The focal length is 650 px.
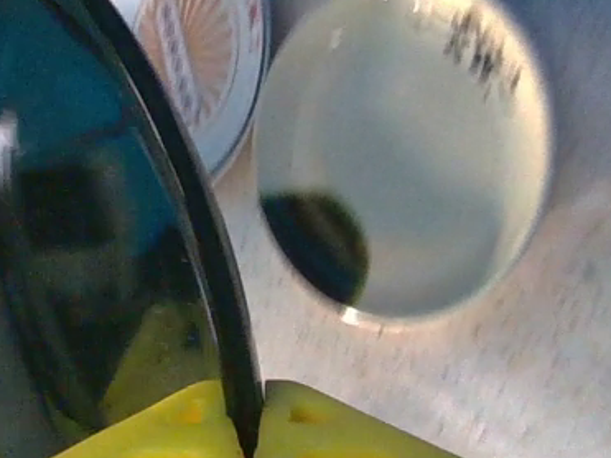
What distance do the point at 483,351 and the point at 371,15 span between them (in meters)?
0.153

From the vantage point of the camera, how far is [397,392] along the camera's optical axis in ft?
0.996

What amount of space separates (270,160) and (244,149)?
0.039 meters

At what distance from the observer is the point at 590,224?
0.243 metres

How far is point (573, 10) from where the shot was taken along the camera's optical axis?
0.241m

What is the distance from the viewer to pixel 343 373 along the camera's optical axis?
0.324 metres

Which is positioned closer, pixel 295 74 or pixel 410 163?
pixel 410 163

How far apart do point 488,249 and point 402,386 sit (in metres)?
0.078

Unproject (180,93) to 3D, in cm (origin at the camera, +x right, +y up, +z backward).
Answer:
(-7.7, 8.4, -38.8)

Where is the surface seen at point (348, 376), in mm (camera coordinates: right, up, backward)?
(20, -71, -322)

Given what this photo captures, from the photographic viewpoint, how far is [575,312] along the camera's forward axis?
0.818ft

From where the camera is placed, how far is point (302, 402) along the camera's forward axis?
8.4 cm

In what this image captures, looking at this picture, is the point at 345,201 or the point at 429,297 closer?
the point at 429,297

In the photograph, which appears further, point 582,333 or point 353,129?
point 353,129

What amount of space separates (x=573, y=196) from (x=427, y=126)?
0.221 ft

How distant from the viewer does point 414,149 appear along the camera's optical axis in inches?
11.35

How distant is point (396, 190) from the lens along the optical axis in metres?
0.295

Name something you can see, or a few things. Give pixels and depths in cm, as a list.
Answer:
- sunburst plate (200, 25): 37.3 cm
